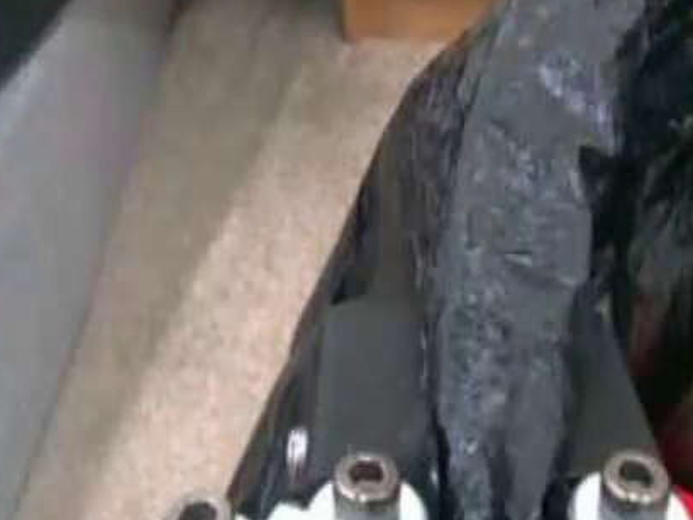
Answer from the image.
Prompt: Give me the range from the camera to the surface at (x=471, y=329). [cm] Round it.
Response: The depth is 11 cm.

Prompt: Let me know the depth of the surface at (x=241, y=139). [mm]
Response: Roughly 795 mm from the viewpoint.

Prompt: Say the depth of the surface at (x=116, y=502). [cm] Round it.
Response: Estimated at 55 cm.

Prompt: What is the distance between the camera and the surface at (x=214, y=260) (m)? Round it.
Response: Somewhere near 0.69 m.

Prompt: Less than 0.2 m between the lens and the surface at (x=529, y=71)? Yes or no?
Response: yes

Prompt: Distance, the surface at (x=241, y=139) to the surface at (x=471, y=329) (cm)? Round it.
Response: Straight line: 70 cm.

